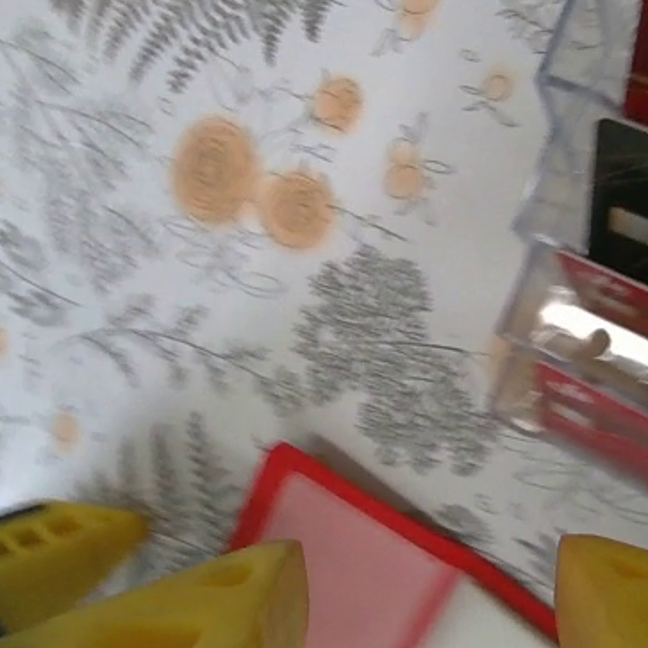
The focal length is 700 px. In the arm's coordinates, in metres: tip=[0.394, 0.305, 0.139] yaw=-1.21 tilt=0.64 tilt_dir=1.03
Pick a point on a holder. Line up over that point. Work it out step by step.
Holder: at (632, 356)
Spot straight below the gripper: (590, 449)
Gap right in the picture ≈ 0.010 m
Gap up in the picture ≈ 0.025 m
Picture right, in the arm's axes = (cos(yaw), sin(yaw)) = (cos(-1.21), sin(-1.21)) = (0.353, -0.936)
Picture up, in the arm's axes = (-sin(yaw), cos(yaw)) = (0.936, 0.353)
Move = gap right × picture right + gap up × picture up = 0.010 × (0.353, -0.936) + 0.025 × (0.936, 0.353) = (0.027, -0.001) m
New position = tip + move = (0.394, 0.305) + (0.027, -0.001) = (0.421, 0.304) m
Distance to move = √(0.027² + (-0.001)²) = 0.027 m
Lined up to begin with (within 0.02 m)? 0.027 ≥ 0.02, so no
